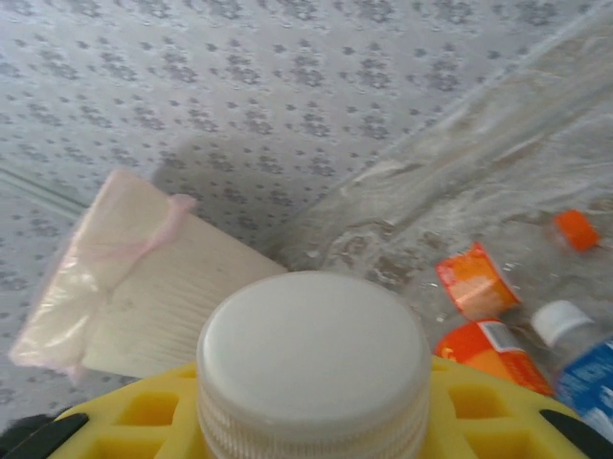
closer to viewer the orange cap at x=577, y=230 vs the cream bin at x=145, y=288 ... the orange cap
